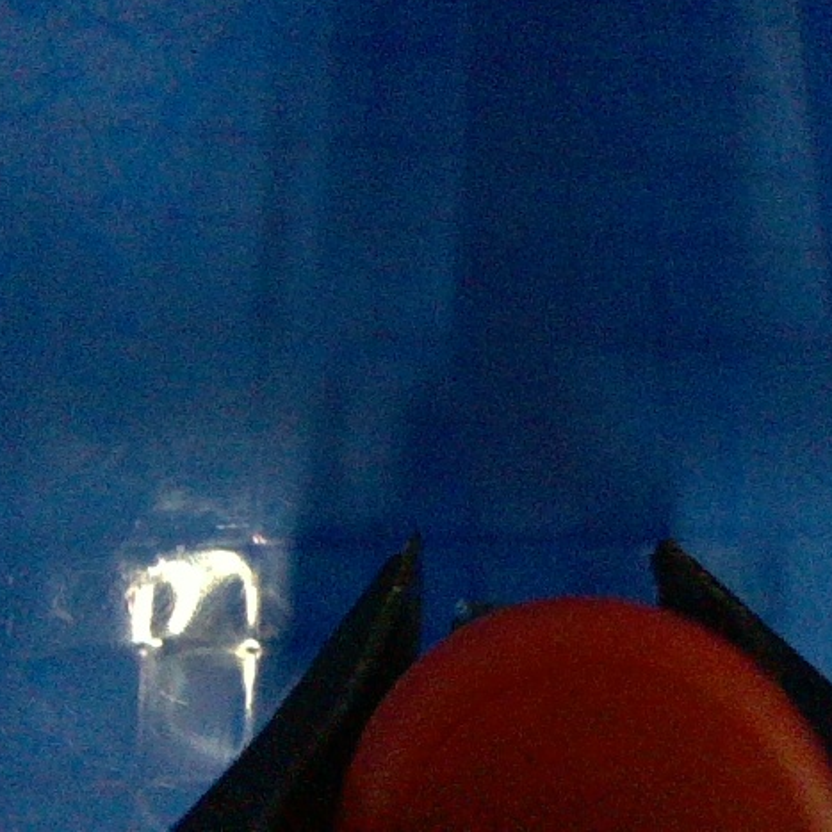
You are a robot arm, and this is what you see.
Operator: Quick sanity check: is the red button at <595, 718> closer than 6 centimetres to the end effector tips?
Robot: yes
